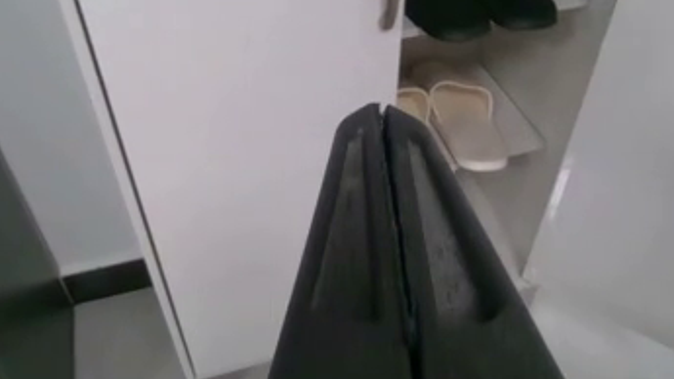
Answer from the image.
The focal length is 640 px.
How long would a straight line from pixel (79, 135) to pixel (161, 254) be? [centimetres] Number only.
26.7
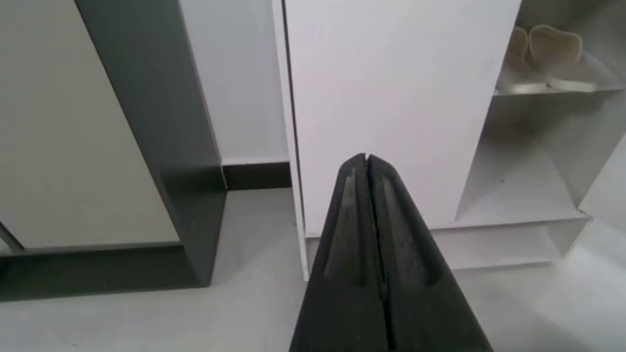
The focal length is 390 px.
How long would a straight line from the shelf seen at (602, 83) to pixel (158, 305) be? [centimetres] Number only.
73.4
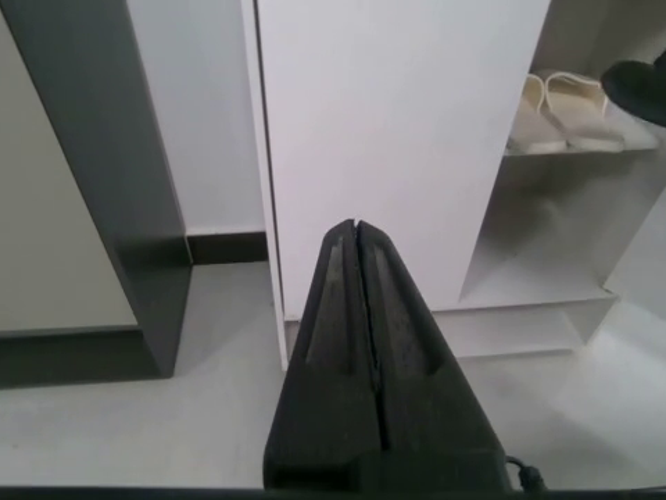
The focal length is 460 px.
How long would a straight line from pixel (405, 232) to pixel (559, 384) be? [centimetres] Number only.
36.3
